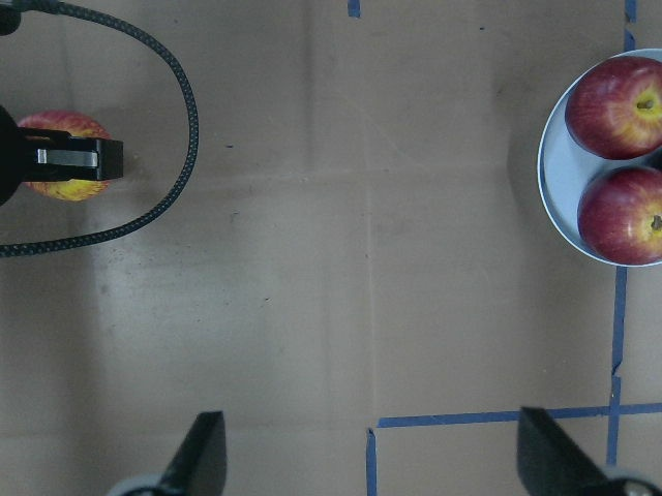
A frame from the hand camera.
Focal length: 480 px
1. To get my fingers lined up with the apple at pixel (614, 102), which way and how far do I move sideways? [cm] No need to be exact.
right 19
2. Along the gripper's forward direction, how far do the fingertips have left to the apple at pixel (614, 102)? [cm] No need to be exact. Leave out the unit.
21
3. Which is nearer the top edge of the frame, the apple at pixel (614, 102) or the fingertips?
the apple at pixel (614, 102)
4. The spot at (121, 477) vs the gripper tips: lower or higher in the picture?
lower
